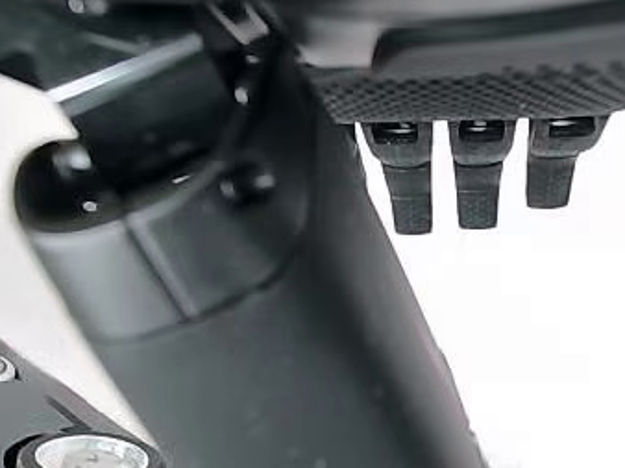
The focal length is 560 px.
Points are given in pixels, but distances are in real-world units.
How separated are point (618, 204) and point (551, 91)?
520 mm

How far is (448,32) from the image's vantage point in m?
0.058

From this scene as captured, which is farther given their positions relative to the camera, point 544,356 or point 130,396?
point 544,356

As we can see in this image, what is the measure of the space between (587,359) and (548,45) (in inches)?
21.24

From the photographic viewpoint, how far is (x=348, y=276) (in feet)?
0.201

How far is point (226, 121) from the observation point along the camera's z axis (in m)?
0.053

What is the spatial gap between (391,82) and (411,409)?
0.043 m

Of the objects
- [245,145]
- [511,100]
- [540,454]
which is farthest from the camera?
[540,454]

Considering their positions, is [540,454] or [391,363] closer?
[391,363]

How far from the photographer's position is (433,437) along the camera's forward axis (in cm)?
7.7

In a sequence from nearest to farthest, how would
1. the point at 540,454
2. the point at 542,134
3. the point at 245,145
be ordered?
1. the point at 245,145
2. the point at 542,134
3. the point at 540,454

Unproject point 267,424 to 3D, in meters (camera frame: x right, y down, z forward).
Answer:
(-0.005, 0.022, 0.066)

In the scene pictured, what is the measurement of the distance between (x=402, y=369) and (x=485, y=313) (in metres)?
0.557

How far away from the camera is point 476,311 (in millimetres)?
604

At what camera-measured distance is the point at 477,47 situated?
2.42 inches

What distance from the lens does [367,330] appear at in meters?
0.065

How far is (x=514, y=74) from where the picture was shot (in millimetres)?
70

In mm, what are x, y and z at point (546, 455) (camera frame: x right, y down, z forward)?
(238, 227, 527)

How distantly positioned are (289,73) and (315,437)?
42mm

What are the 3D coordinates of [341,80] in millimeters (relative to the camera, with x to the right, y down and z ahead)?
(4, -18, 68)

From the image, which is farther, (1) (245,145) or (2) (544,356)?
(2) (544,356)

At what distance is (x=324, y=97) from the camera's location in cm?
7.2

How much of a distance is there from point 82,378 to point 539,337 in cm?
90.1
